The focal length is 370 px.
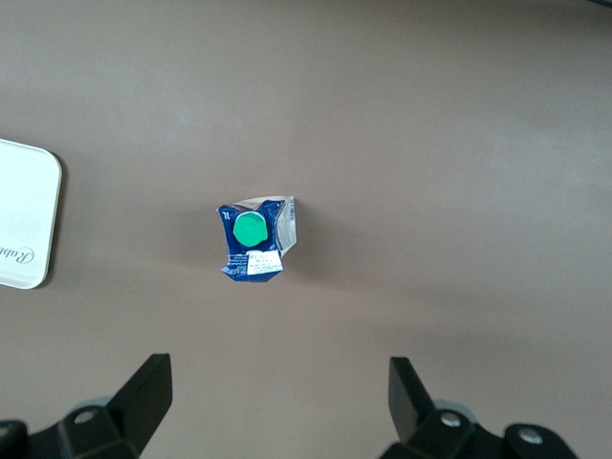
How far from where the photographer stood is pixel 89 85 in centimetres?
54.1

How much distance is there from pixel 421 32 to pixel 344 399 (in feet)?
1.834

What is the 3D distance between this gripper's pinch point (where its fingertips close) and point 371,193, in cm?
41.1

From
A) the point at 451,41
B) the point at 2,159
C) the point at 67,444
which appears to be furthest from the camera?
the point at 2,159

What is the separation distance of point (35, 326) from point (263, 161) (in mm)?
456

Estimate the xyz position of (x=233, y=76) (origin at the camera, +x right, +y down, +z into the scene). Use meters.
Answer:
(-0.108, -0.222, 0.532)

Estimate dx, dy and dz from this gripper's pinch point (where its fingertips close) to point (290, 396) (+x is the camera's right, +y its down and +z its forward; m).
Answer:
(-0.018, 0.204, 0.423)

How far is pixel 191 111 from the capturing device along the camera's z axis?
54.0cm

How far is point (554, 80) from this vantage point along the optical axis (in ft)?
1.690

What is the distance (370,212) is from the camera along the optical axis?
54.8cm

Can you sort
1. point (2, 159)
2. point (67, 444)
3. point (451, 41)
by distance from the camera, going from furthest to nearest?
point (2, 159), point (451, 41), point (67, 444)

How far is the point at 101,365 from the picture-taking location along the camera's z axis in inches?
23.44

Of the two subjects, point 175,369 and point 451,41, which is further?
point 175,369

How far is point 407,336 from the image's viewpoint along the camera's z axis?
0.567 metres

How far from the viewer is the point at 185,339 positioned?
58.4 cm

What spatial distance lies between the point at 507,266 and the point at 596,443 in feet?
1.039

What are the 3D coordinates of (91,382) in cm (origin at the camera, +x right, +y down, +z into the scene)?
(-35.5, 24.9, 60.0)

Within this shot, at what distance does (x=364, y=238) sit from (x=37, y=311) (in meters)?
0.533

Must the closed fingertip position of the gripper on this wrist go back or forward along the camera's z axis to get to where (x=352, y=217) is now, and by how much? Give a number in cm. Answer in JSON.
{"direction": "forward", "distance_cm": 38.6}

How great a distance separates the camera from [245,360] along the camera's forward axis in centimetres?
58.4

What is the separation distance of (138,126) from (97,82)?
87mm

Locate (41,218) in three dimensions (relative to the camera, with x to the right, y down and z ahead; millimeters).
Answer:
(-412, -19, 566)

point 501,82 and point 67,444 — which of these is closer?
point 67,444

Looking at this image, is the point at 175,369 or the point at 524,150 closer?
the point at 524,150

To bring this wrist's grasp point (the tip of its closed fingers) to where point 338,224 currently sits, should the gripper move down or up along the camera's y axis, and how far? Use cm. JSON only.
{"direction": "up", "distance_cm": 7.0}

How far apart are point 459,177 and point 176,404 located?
1.862 ft

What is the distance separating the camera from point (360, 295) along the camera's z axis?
563mm
